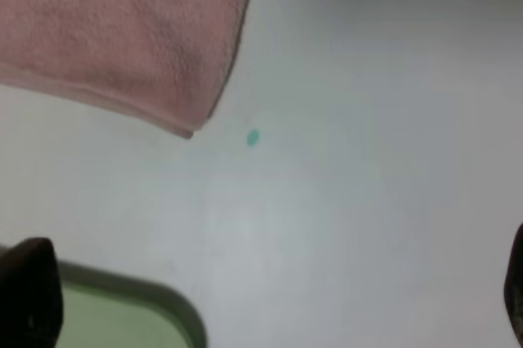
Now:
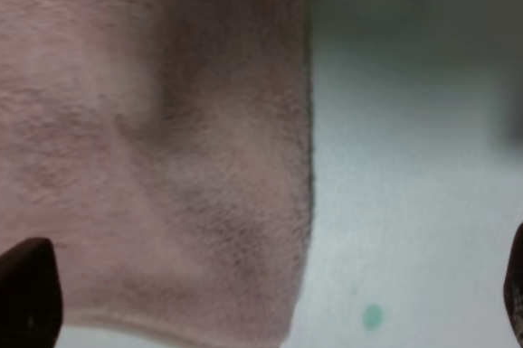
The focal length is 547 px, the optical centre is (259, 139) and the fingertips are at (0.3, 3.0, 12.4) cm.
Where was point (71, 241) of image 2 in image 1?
[80, 38]
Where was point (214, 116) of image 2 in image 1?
out of view
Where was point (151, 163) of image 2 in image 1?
out of view
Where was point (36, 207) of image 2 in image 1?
[65, 7]
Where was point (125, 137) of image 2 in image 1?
out of view
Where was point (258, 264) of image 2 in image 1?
[194, 76]
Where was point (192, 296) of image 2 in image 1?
[150, 83]
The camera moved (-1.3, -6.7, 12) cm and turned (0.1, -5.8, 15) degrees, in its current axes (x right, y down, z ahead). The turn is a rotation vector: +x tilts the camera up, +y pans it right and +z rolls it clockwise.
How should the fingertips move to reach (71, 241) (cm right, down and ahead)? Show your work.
Match in image 1: (80, 38)
Lens distortion: small
Corrected for the turn = (80, 38) rotated by (-0.1, 5.8, -15) degrees = (120, 83)
Disparity in y = 83 - 241 = -158 px
Pixels from centre = 83 - 139 = -56 px
Depth = (focal length * move down - pixels from centre * move ahead) / disparity = (547 * (-6.7) - (-56) * 12) / (-158) = (-3664.9 - (-672)) / (-158) = -2992.9 / (-158) = 18.9 cm
Right of the camera = (x - centre x) * depth / focal length = (71 - 259) * 18.9 / 547 = -6.5 cm
Down from the camera = (y - centre y) * depth / focal length = (241 - 139) * 18.9 / 547 = 3.5 cm
From the fingertips = (right, down, depth) - fingertips = (-6.5, 3.5, 18.9) - (0.3, 3.0, 12.4) = (-6.8, 0.5, 6.5) cm
Would the fingertips close on that exact spot? no
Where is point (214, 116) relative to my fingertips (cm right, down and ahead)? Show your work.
Match in image 1: out of view, so can't triangulate
Depth by eye: about 16.7 cm
Right of the camera = (x - centre x) * depth / focal length = (214 - 259) * 16.7 / 547 = -1.4 cm
Down from the camera = (y - centre y) * depth / focal length = (116 - 139) * 16.7 / 547 = -0.7 cm
From the fingertips = (right, down, depth) - fingertips = (-1.4, -0.7, 16.7) - (0.3, 3.0, 12.4) = (-1.7, -3.7, 4.3) cm
Would the fingertips close on that exact spot? no
